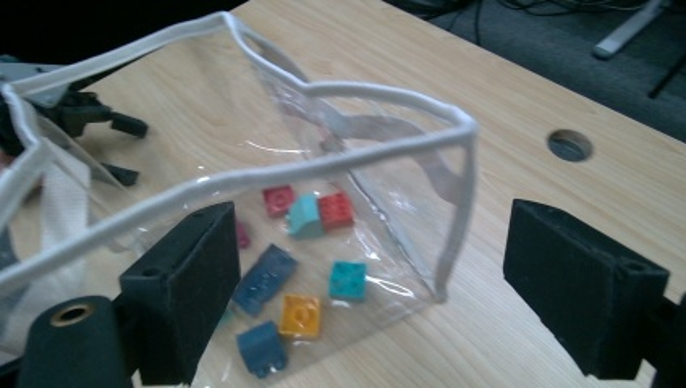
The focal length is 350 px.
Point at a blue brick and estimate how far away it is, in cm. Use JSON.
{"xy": [271, 272], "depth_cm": 33.6}
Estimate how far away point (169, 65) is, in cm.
52.7
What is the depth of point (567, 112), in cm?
42.4
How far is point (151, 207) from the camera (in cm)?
14.2
